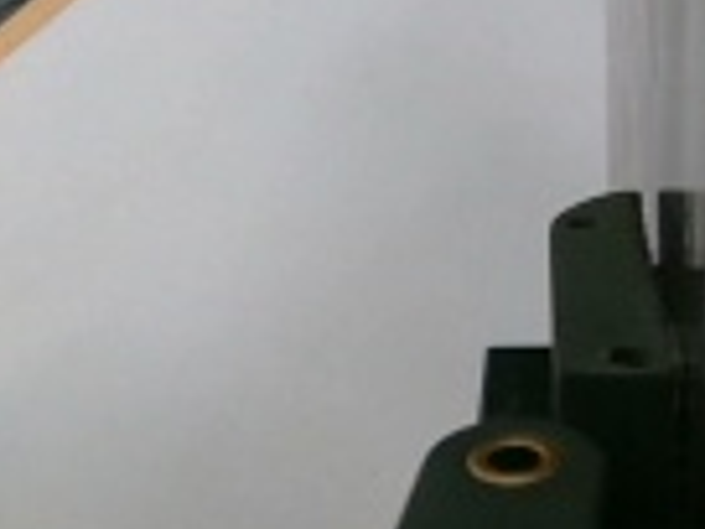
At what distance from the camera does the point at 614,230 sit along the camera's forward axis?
11.2cm

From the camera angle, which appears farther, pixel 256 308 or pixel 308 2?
pixel 308 2

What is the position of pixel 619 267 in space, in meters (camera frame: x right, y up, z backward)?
(0.024, 0.000, -0.100)

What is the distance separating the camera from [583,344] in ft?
0.284

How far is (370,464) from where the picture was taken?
357 millimetres

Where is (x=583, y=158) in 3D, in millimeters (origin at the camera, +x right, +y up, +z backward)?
(88, 40, -421)

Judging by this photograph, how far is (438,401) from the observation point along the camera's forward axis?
14.40 inches

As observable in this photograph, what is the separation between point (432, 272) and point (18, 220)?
0.161 metres

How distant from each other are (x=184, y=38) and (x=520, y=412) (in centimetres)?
43.7

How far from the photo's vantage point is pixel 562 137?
1.407 ft

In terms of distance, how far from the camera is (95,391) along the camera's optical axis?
1.303ft

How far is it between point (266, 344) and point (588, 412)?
0.316 meters

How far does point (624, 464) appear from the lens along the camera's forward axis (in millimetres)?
83

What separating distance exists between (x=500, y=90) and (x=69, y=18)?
0.197 meters

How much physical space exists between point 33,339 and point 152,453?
69 mm

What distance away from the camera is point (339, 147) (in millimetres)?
449

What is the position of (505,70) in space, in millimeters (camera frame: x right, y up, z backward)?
(63, 79, -458)

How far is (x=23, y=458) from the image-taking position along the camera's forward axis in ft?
1.266
